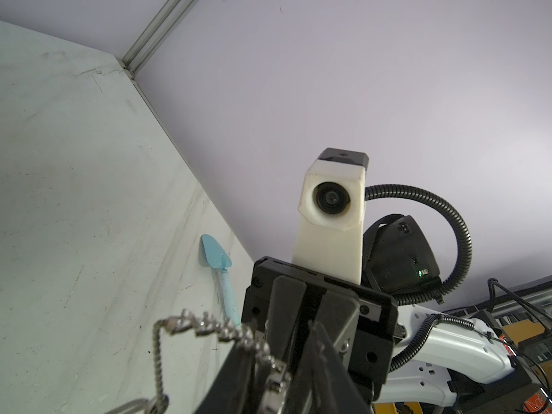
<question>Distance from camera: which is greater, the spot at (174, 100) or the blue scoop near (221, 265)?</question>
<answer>spot at (174, 100)</answer>
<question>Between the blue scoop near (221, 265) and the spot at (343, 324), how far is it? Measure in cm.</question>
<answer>42.4</answer>
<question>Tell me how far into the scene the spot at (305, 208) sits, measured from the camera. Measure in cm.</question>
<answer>14.1</answer>
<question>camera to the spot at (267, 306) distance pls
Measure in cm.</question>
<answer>16.2</answer>
